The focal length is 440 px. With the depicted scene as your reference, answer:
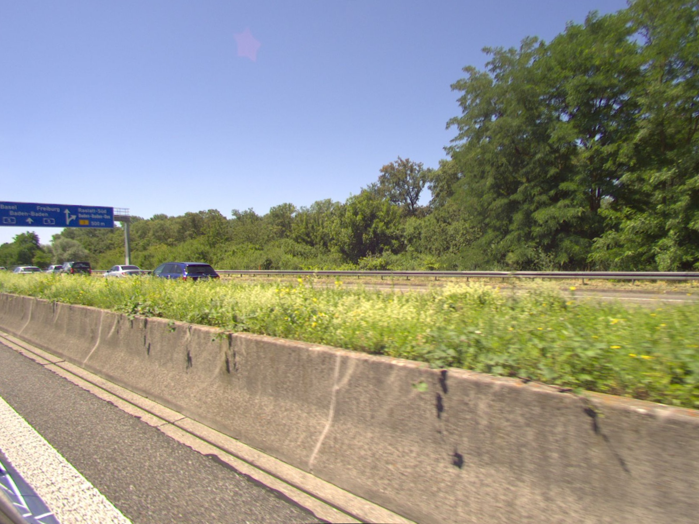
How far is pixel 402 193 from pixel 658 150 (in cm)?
5276

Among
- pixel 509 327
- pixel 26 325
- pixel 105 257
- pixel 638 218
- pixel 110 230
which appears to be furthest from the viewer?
pixel 105 257

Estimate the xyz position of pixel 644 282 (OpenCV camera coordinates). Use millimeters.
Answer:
(13133, 893, 19230)

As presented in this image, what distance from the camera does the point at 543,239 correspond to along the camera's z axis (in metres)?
23.6

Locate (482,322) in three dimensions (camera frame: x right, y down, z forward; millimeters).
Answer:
(1077, 480, 3518)

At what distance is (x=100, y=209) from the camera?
5657 cm

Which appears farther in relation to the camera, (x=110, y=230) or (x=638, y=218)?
(x=110, y=230)

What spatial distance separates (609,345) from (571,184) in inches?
915

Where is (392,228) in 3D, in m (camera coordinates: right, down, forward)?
(3.54, -2.67, 35.63)

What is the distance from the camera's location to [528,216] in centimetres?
2446

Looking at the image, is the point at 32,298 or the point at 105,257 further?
the point at 105,257

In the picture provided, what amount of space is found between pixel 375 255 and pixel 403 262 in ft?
7.56

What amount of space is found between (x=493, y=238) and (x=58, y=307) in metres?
21.3

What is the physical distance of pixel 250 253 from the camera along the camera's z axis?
4495 cm

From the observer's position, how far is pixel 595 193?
24.5 metres

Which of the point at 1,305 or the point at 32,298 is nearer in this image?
the point at 32,298

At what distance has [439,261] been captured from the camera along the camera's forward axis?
2870cm

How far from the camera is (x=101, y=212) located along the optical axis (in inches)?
2229

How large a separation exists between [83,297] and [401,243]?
27.9m

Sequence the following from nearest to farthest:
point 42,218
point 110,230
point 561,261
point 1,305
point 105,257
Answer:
point 1,305, point 561,261, point 42,218, point 110,230, point 105,257

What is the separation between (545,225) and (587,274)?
14.6ft

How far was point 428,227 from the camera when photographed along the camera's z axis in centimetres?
3451

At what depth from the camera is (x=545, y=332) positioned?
3.06 metres
